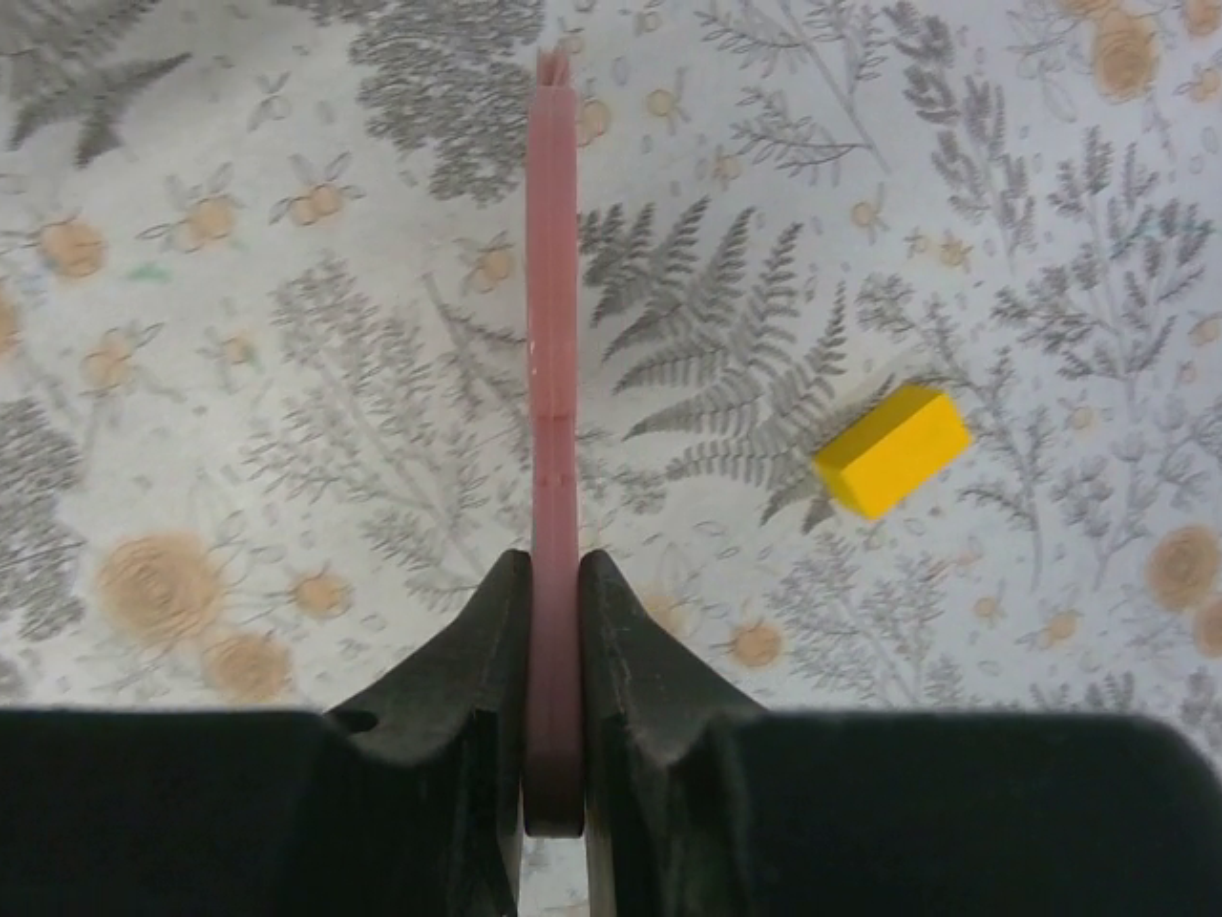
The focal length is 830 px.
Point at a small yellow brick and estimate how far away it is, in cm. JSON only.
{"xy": [890, 453], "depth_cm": 30.4}
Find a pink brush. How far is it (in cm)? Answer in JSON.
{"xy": [552, 325], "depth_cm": 15.2}
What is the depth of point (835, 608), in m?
0.341
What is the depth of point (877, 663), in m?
0.351
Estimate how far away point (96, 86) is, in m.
0.253
